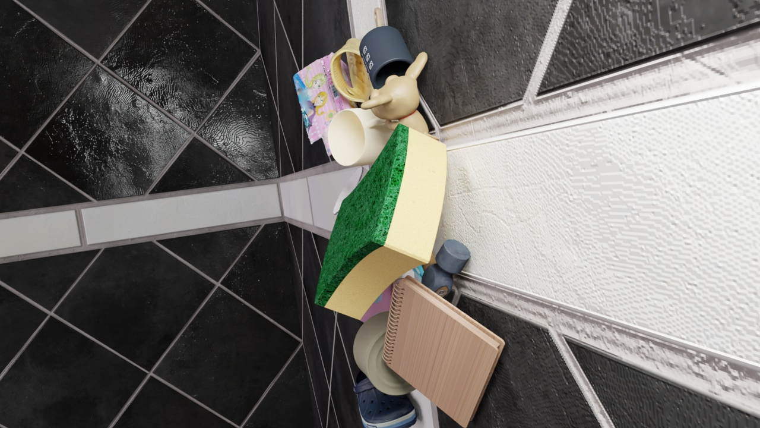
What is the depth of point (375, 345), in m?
0.912
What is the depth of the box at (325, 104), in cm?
111.7
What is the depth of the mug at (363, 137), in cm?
94.1
